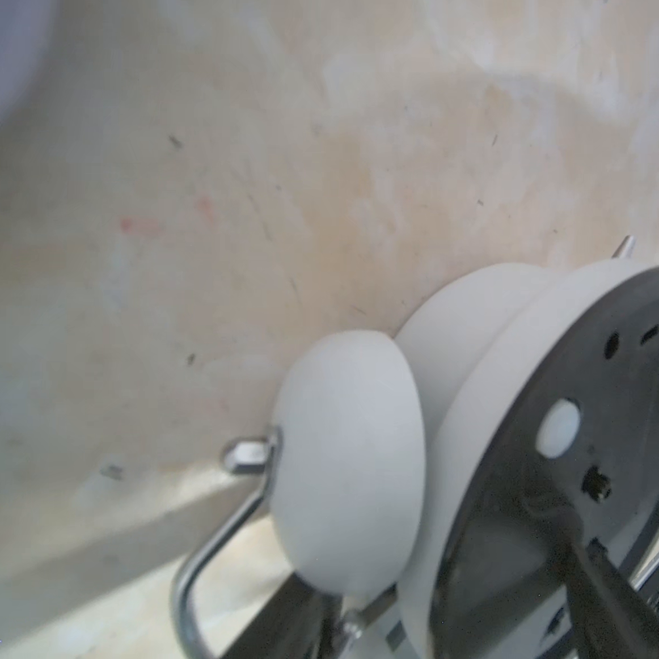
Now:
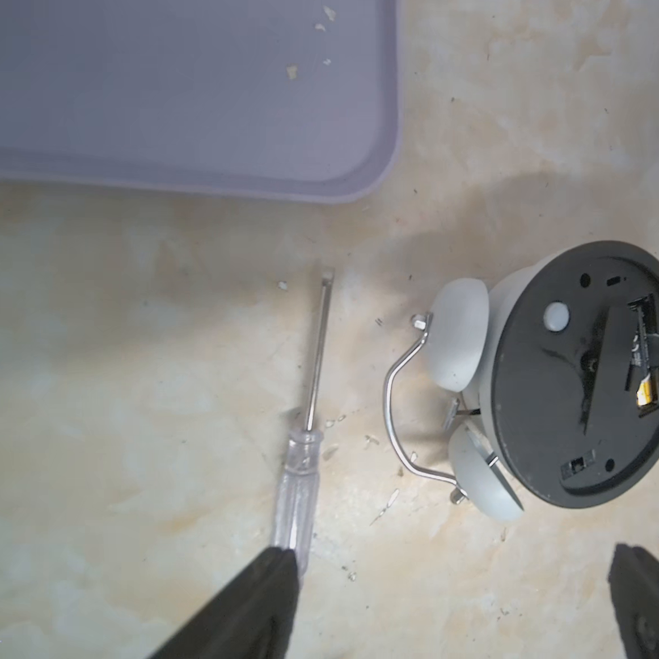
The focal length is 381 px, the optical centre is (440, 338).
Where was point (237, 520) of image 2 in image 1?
out of view
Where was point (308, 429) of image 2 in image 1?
out of view
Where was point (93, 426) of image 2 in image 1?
out of view
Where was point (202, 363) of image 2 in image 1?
out of view
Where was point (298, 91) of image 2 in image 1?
out of view
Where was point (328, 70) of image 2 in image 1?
out of view
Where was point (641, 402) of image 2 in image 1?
moved
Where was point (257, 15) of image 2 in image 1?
out of view
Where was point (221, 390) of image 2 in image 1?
out of view
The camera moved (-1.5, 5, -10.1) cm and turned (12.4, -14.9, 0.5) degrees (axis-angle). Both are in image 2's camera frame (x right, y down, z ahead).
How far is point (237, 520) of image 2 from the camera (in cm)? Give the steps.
Same point in image 1: out of view, so can't triangulate
Depth ~ 17.1 cm
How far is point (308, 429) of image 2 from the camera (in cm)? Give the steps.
Same point in image 1: out of view, so can't triangulate
Depth ~ 17.6 cm
